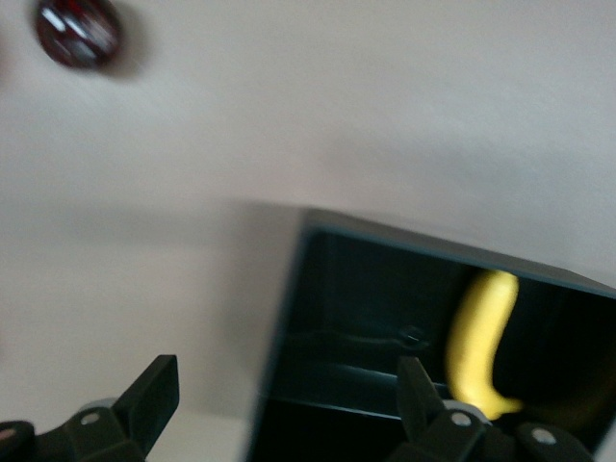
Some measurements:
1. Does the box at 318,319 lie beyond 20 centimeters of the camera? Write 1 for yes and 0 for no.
1
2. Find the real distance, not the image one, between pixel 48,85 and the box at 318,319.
32.5 centimeters
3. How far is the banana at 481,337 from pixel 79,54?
42.1 centimeters
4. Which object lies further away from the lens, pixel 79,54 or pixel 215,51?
Pixel 215,51
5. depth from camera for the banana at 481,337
36.6 centimeters
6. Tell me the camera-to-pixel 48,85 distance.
31.4 centimeters
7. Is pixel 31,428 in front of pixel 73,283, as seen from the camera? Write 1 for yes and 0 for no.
1
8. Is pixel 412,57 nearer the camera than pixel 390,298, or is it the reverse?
Pixel 412,57
